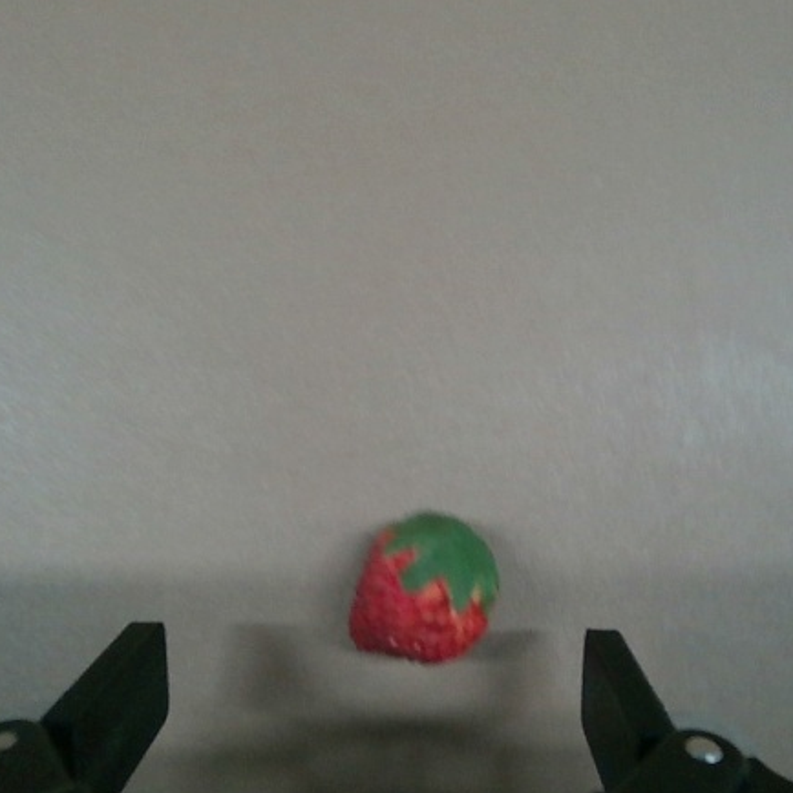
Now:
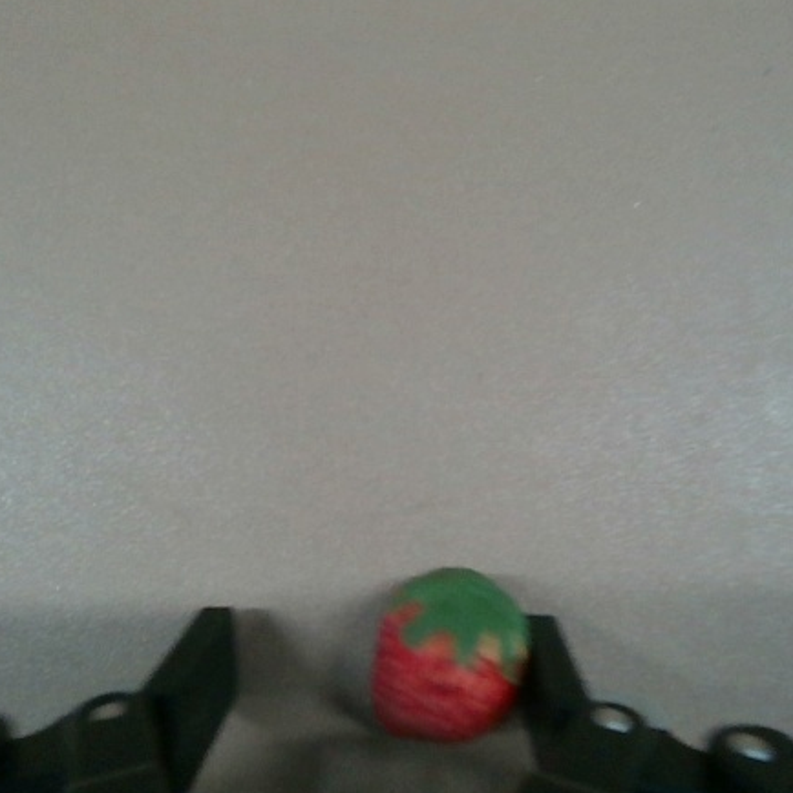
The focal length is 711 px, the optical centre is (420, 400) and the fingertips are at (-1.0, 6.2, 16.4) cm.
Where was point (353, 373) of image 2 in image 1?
[332, 324]
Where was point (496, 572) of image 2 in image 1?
[461, 512]
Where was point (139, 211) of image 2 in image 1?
[135, 163]
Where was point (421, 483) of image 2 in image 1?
[391, 425]
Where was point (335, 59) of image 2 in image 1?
[325, 26]
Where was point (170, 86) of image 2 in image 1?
[167, 45]
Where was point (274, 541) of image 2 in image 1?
[256, 473]
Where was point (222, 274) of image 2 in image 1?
[212, 227]
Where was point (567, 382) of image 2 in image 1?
[526, 340]
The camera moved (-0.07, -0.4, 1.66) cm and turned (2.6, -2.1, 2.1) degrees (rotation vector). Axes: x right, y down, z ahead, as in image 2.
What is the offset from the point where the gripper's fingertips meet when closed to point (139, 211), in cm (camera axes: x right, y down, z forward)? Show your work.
Same point in image 1: (135, 163)
Lens distortion: small
Corrected for the turn = (135, 163) rotated by (-2.6, 2.1, -2.1) degrees = (161, 211)
Disparity in x = 161 - 139 = 22 px
Pixels from centre = 161 - 420 = -259 px
Depth = (focal length * move right - pixels from centre * move ahead) / disparity = (711 * (-0.07) - (-259) * 1.66) / 22 = (-49.77 - (-429.94)) / 22 = 380.17 / 22 = 17.3 cm
Right of the camera = (x - centre x) * depth / focal length = (139 - 420) * 17.3 / 711 = -6.8 cm
Down from the camera = (y - centre y) * depth / focal length = (211 - 400) * 17.3 / 711 = -4.6 cm
Offset = (right, down, depth) - fingertips = (-6.8, -4.6, 17.3) - (-1.0, 6.2, 16.4) = (-5.8, -10.8, 0.9) cm
If I closed now, would that point be between the fingertips? no
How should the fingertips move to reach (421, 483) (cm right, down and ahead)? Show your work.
Same point in image 1: (391, 425)
Lens distortion: small
Corrected for the turn = (391, 425) rotated by (-2.6, 2.1, -2.1) degrees = (419, 458)
Disparity in y = 458 - 483 = -25 px
Pixels from centre = 458 - 400 = 58 px
Depth = (focal length * move down - pixels from centre * move ahead) / disparity = (711 * (-0.4) - 58 * 1.66) / (-25) = (-284.4 - 96.28) / (-25) = -380.68 / (-25) = 15.2 cm
Right of the camera = (x - centre x) * depth / focal length = (421 - 420) * 15.2 / 711 = 0.0 cm
Down from the camera = (y - centre y) * depth / focal length = (483 - 400) * 15.2 / 711 = 1.8 cm
Offset = (right, down, depth) - fingertips = (0.0, 1.8, 15.2) - (-1.0, 6.2, 16.4) = (1.0, -4.4, -1.2) cm
If I closed now, would that point be between the fingertips? no
